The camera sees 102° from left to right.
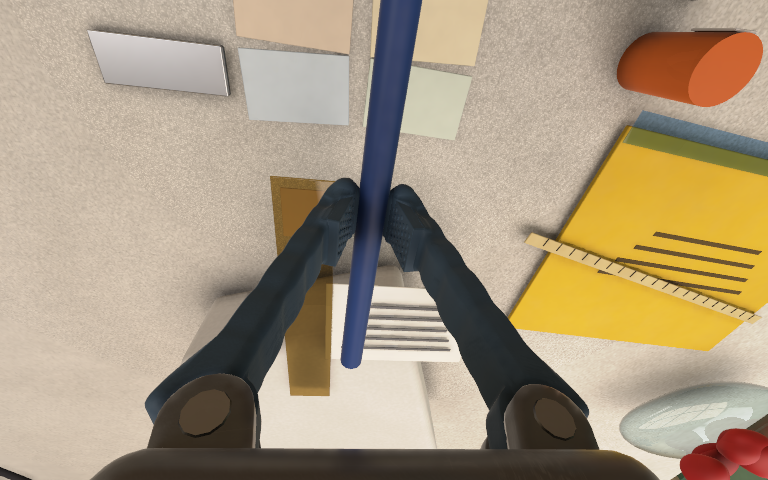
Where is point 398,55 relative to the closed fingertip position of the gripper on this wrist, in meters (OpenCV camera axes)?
(0.013, -0.055, -0.052)

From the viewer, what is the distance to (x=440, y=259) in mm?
127

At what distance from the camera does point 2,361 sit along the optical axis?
1.970 feet

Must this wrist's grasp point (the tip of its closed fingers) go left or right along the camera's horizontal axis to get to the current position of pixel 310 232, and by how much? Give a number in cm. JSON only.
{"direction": "left", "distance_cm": 2.3}

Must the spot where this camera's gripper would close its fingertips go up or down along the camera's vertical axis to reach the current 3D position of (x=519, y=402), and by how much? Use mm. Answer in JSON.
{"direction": "down", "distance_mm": 57}

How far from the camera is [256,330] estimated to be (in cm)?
8.5

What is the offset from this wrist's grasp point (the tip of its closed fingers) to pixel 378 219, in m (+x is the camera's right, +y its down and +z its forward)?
(0.004, 0.007, -0.011)

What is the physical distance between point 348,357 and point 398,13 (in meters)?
0.202

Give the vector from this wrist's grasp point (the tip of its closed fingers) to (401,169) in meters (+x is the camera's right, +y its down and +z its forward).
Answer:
(0.031, -0.078, 0.251)

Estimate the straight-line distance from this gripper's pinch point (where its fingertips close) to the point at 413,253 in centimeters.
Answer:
4.4

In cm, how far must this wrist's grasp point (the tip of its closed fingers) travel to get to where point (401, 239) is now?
3.3

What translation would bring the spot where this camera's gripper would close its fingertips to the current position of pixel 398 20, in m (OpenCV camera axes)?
(0.013, -0.064, -0.058)

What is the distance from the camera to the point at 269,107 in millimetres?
373

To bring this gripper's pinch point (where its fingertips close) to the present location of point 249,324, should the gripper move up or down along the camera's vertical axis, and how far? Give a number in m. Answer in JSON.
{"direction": "down", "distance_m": 0.041}

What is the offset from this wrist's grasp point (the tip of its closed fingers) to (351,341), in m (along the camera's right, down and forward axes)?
(-0.015, 0.088, 0.040)

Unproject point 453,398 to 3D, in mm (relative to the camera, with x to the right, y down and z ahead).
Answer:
(166, 379, 752)

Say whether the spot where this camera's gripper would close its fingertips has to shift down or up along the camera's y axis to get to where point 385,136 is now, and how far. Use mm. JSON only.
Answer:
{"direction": "up", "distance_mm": 28}

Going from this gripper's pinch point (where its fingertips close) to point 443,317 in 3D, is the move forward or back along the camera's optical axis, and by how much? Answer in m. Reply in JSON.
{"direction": "back", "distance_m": 0.053}
